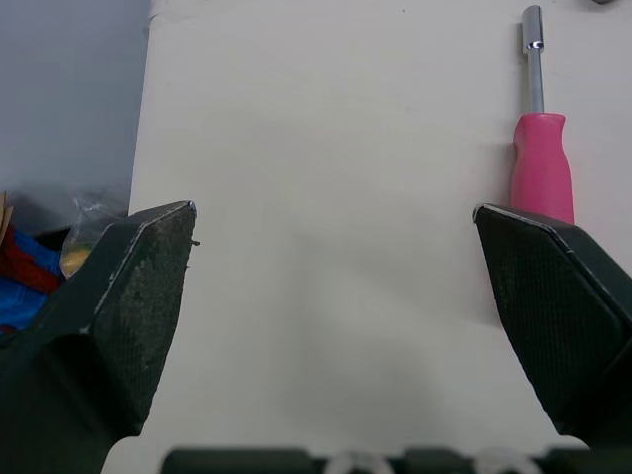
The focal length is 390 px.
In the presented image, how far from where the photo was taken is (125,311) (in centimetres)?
6.1

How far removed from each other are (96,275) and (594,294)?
0.078 meters

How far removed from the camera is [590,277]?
0.061 metres

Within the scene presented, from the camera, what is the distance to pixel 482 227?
0.096 m

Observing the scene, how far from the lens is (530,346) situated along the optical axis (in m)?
0.075

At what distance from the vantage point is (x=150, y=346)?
0.230ft

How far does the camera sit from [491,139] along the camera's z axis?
0.625 ft

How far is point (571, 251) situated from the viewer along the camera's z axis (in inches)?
2.60

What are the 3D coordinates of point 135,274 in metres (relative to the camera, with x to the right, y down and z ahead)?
(-0.030, 0.006, 0.065)

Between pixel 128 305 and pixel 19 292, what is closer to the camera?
pixel 128 305

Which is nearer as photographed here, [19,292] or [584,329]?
[584,329]

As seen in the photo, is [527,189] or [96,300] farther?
[527,189]

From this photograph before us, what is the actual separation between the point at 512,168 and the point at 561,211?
0.038 m

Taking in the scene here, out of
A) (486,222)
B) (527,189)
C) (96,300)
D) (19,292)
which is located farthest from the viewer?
(19,292)

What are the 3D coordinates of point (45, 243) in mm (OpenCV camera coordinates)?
(-630, 15, 898)

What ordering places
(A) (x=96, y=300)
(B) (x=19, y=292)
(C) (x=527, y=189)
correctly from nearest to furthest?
(A) (x=96, y=300) → (C) (x=527, y=189) → (B) (x=19, y=292)

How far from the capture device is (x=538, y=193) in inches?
6.11

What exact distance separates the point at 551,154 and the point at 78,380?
18.3 cm

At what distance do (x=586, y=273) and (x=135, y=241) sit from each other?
7.5 centimetres

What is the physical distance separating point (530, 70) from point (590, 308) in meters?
0.189

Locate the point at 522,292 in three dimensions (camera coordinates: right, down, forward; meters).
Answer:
(0.041, 0.011, 0.077)

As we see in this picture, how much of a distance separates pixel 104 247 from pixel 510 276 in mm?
79

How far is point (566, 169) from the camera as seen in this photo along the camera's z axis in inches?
6.35
